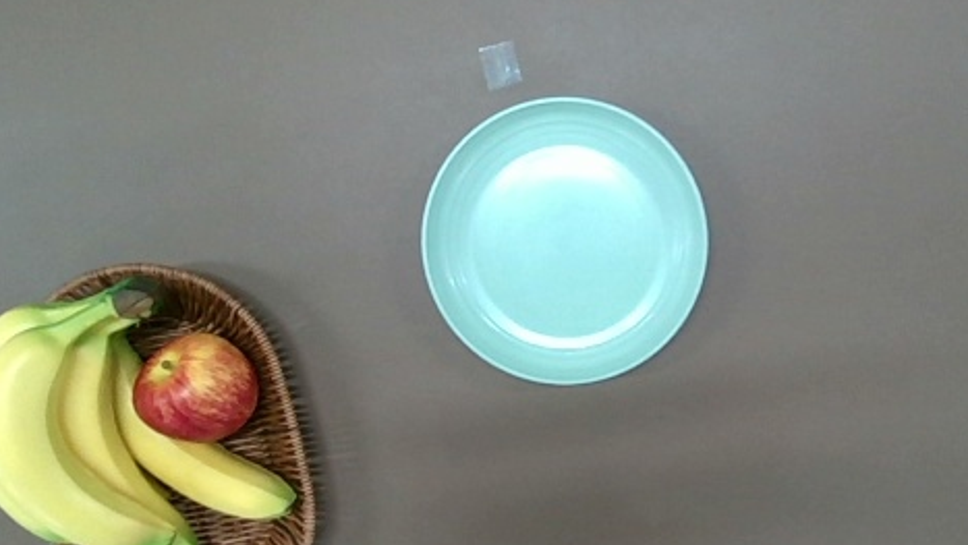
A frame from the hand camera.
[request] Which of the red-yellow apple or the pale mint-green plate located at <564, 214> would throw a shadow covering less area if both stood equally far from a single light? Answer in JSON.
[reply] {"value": "the red-yellow apple"}
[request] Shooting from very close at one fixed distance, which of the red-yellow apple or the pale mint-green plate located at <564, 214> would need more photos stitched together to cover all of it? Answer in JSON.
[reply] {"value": "the pale mint-green plate"}
